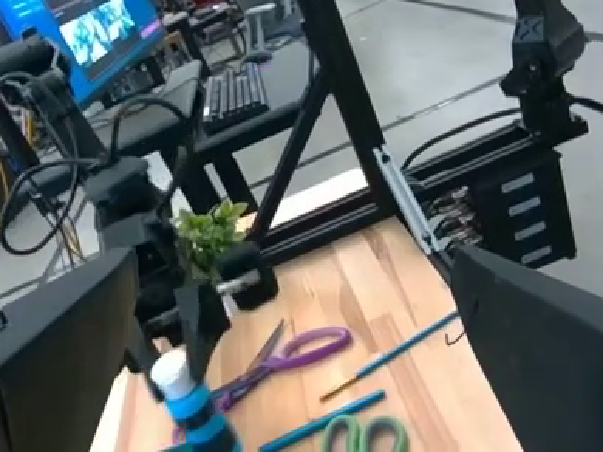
> What's the fingertip-to-target distance if the target is the bottle near <201, 410>, in mm? Tell me briefly.
Estimated at 298 mm.
